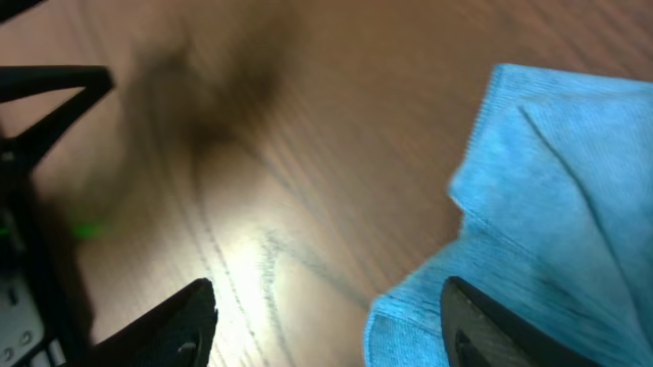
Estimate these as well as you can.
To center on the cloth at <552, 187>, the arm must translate right.
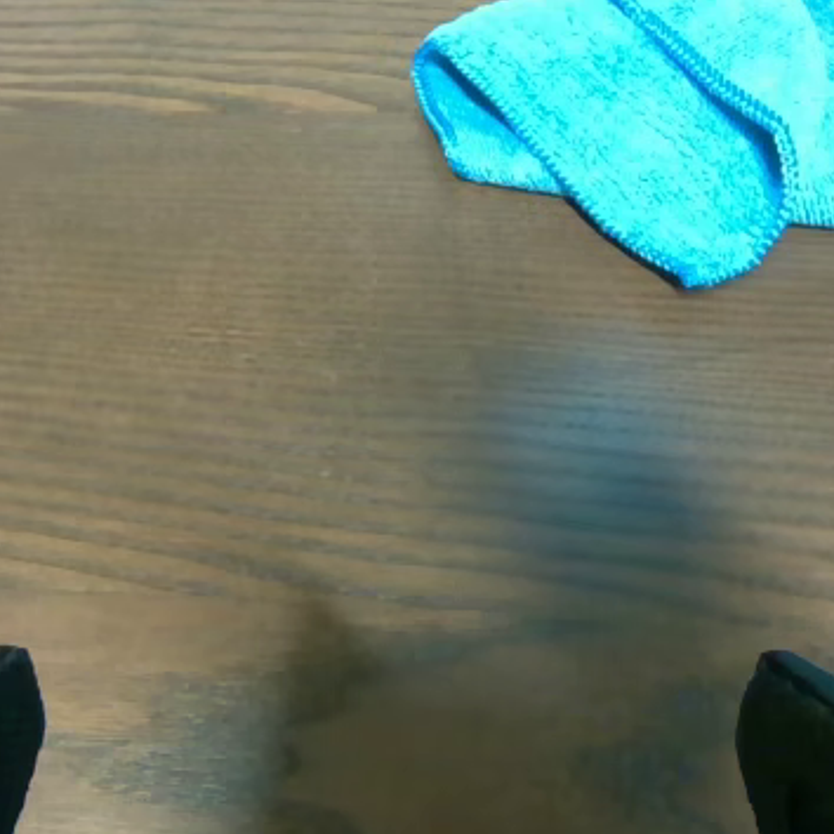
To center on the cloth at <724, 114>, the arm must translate right.
